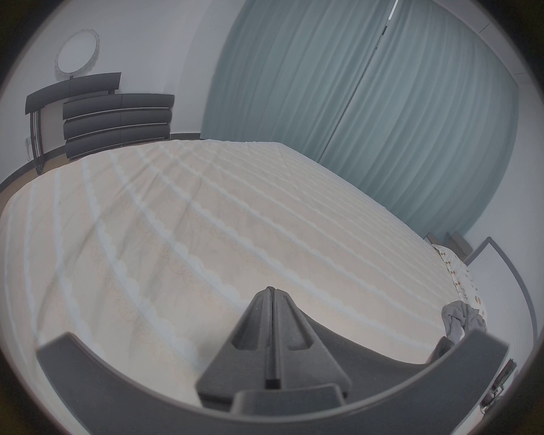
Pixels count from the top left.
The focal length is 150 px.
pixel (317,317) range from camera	7 in
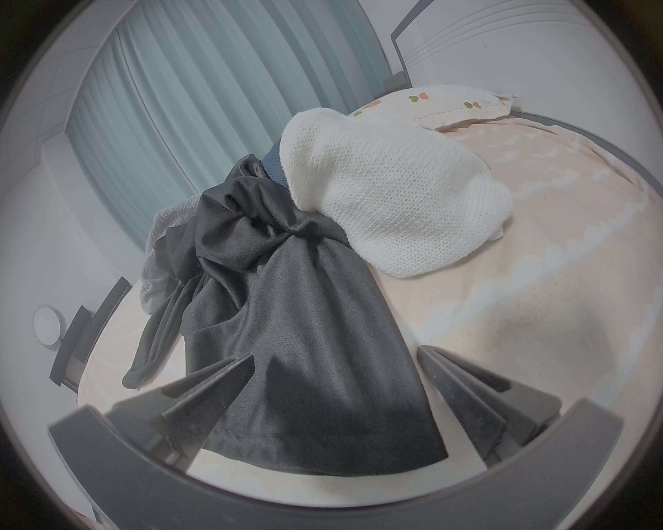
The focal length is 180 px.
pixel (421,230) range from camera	4 in
